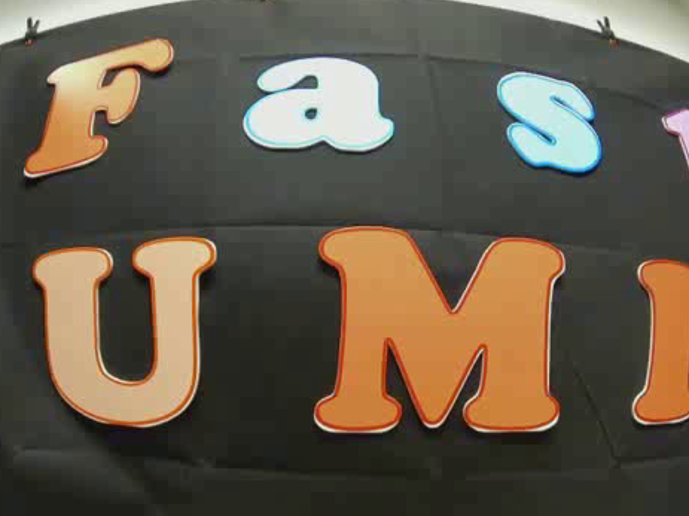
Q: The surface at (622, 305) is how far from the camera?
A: 626 millimetres
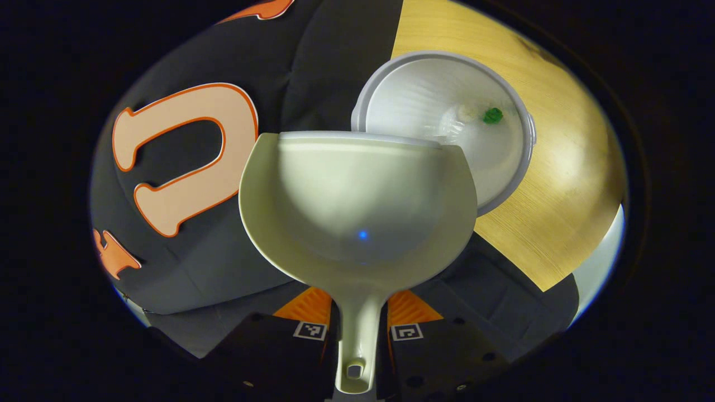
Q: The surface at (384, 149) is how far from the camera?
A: 141 millimetres
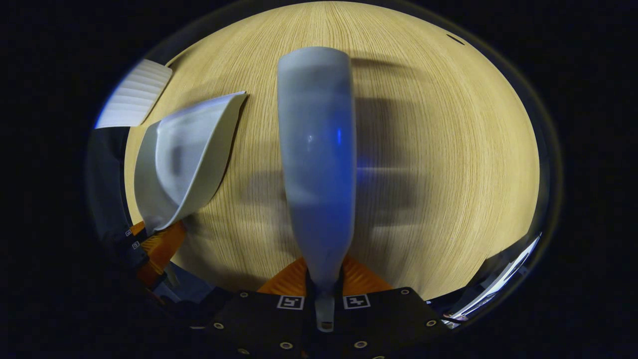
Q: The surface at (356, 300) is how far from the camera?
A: 63 millimetres
